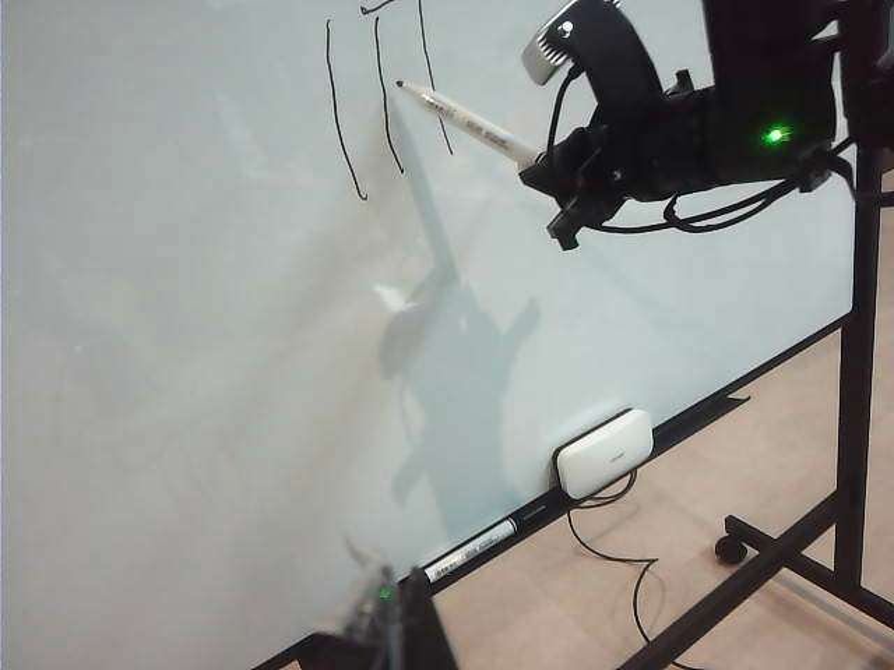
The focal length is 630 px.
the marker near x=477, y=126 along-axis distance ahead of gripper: 0.435 metres
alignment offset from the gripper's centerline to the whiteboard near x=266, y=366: 0.150 metres to the left and 0.189 metres down
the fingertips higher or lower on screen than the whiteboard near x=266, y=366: lower
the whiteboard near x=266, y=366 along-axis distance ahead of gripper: 0.369 metres
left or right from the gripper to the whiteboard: left
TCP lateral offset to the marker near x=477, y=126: 0.019 metres to the right
